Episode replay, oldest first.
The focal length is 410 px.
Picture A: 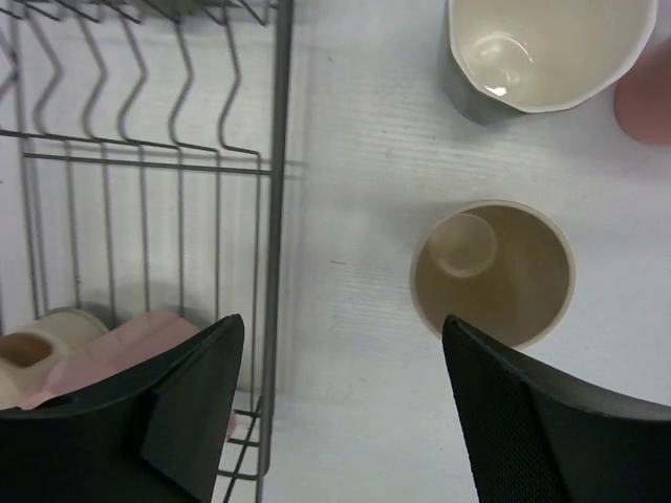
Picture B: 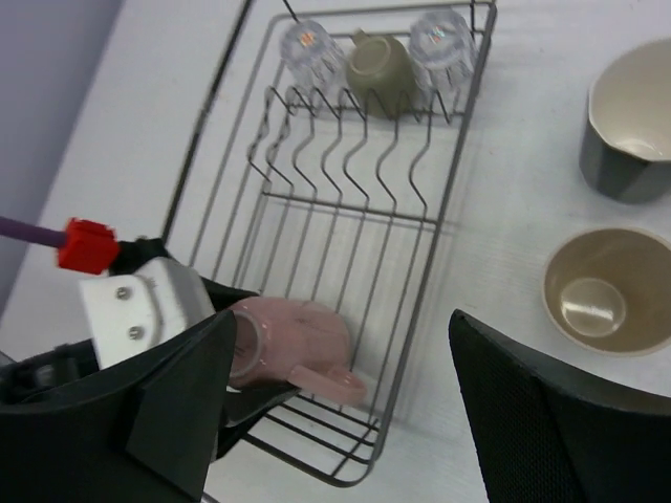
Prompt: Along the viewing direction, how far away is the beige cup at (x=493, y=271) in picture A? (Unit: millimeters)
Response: Depth: 292 millimeters.

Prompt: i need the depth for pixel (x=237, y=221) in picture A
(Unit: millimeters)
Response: I'd estimate 323 millimeters.

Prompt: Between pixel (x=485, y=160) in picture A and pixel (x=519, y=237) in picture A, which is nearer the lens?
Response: Pixel (x=519, y=237) in picture A.

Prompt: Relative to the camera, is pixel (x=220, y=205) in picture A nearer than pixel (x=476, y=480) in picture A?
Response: No

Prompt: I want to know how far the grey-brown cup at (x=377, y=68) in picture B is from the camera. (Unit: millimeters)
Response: That's 371 millimeters.

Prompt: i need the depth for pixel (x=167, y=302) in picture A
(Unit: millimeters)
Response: Depth: 346 millimeters.

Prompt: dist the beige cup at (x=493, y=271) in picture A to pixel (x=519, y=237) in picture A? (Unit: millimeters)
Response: About 56 millimeters, straight-line.

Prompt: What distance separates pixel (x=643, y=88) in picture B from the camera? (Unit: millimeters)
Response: Close to 272 millimeters.

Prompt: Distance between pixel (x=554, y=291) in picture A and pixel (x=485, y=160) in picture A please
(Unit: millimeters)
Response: Around 120 millimeters.

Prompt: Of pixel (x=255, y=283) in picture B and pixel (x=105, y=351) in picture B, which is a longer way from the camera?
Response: I think pixel (x=255, y=283) in picture B.

